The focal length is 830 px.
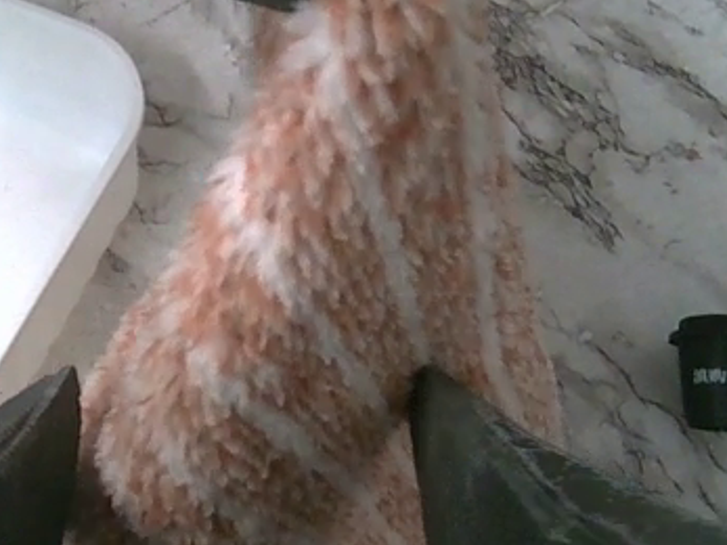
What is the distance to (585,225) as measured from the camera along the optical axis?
39.7 cm

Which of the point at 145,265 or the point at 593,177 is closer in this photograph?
the point at 145,265

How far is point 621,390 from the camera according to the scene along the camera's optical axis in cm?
36.2

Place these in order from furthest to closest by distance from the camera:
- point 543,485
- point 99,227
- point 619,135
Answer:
point 619,135
point 99,227
point 543,485

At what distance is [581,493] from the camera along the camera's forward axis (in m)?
0.09

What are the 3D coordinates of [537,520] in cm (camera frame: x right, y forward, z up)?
(1.8, 8.8, -2.6)

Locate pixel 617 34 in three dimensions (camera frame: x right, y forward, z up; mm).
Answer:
(130, 449, 123)

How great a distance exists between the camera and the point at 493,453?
0.11 meters

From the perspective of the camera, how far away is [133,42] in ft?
1.38

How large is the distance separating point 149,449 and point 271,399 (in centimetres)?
2.1

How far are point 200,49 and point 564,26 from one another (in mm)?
191

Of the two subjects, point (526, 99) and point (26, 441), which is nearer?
point (26, 441)

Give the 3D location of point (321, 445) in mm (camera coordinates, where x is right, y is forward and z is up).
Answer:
(-7, 133, -28)

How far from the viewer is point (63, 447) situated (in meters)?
0.13

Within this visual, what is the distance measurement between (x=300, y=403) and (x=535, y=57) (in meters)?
0.35

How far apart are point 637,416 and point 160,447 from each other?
0.28 m

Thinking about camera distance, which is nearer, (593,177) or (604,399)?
(604,399)

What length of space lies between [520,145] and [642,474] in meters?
0.16

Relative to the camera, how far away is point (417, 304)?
133mm

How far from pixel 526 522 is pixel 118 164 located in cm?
26.3

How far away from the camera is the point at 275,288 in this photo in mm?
117

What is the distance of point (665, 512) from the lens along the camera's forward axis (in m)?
0.09

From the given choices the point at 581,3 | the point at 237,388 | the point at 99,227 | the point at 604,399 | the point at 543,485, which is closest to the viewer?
the point at 543,485
